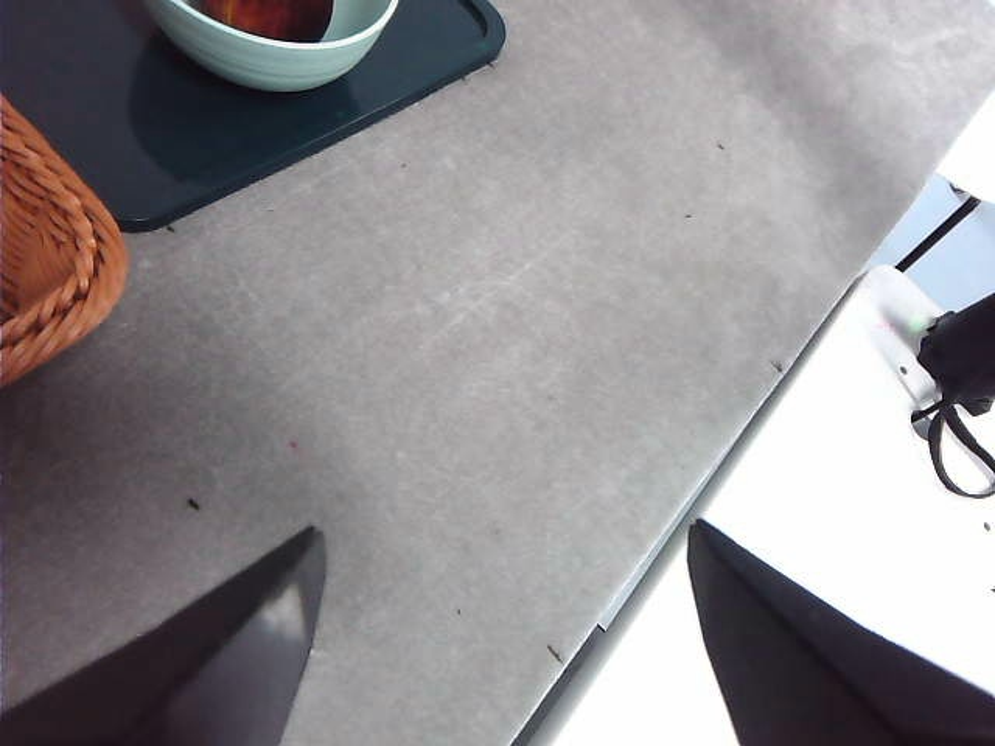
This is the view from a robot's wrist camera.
Gripper-to-bowl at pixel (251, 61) alignment offset, please.

Adjust 4.5 inches left and 3.6 inches up.

Estimate how much forward motion is left before the fingertips draw even with the bowl.

Still 9.1 inches.

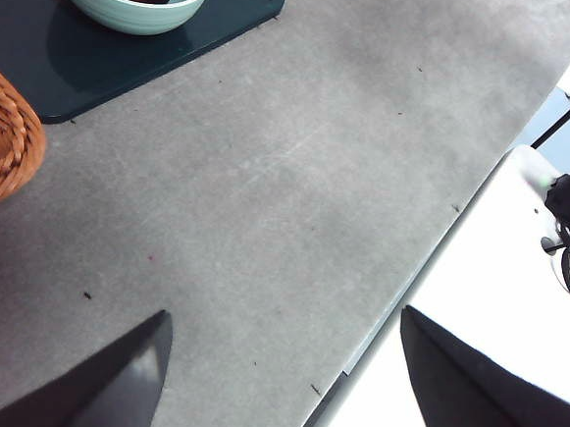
Gripper-to-bowl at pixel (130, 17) alignment offset, please.

Adjust 4.3 inches left and 3.5 inches up.

Estimate how much forward motion is left before the fingertips draw even with the bowl.

Still 9.2 inches.

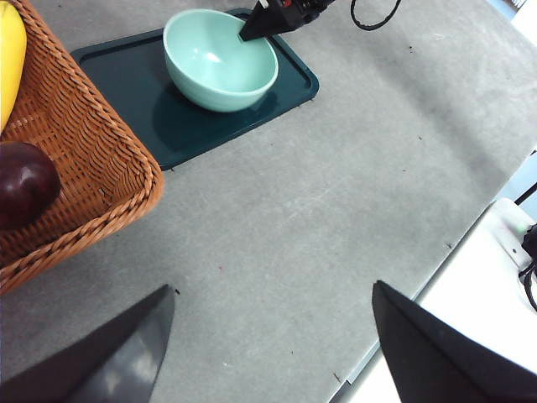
Gripper-to-bowl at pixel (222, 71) alignment offset, please.

Adjust 2.5 inches left and 2.2 inches up.

Estimate how much forward motion is left before the fingertips draw even with the red apple.

Still 5.8 inches.

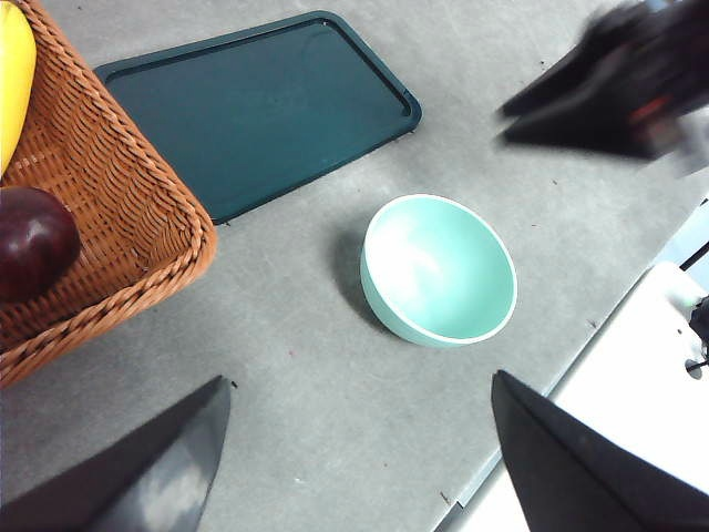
Gripper-to-dark tray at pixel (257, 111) alignment offset, please.

Adjust 3.6 inches left and 1.7 inches up.

Estimate how much forward motion is left before the fingertips draw even with the dark tray.

Still 13.8 inches.

